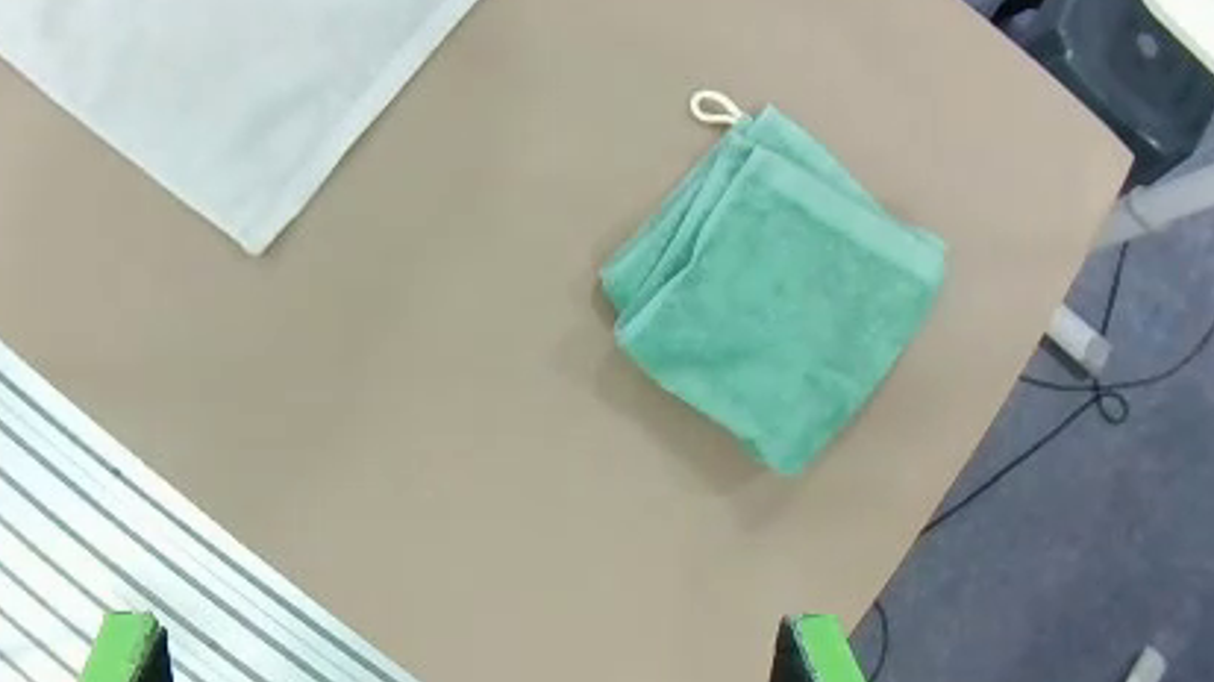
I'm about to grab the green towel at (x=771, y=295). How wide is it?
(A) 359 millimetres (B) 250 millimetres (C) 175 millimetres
C

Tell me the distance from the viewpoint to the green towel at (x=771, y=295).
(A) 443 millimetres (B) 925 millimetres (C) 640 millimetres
C

